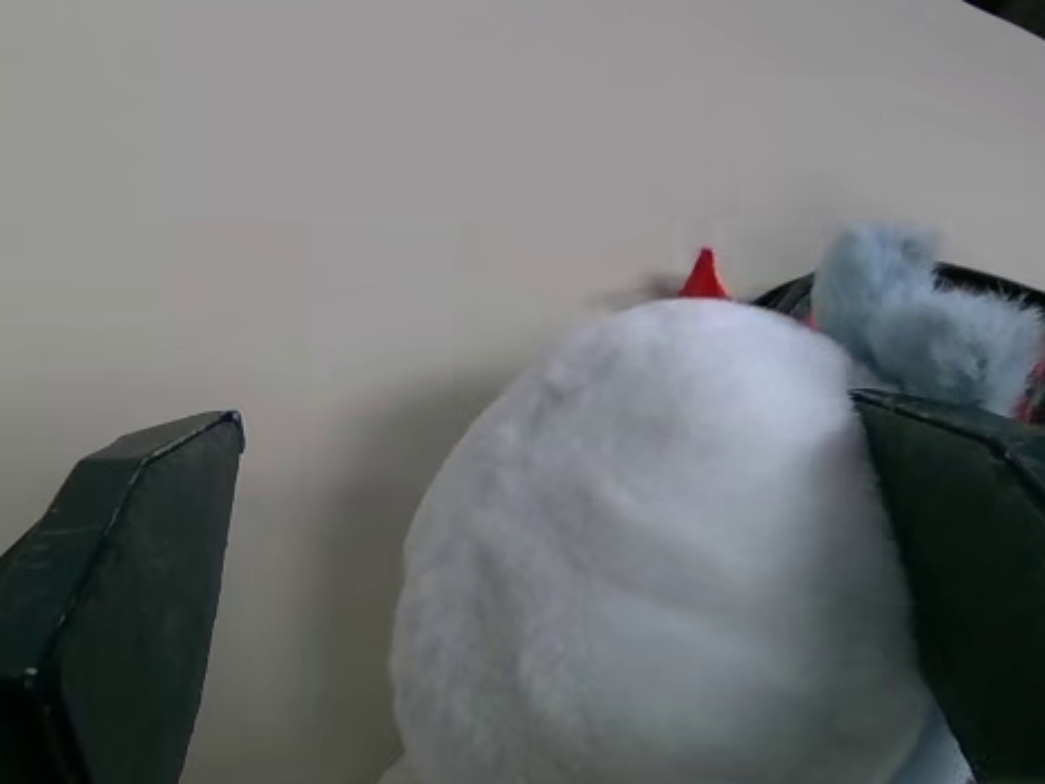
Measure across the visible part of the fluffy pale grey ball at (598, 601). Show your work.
Real span ≈ 5.8 cm
Endpoints: (391, 649), (889, 535)
Span in pixels = sqrt((889 - 391)^2 + (649 - 535)^2) = 511 px
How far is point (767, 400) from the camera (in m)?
0.098
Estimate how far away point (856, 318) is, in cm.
11.4
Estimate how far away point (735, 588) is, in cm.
8.8
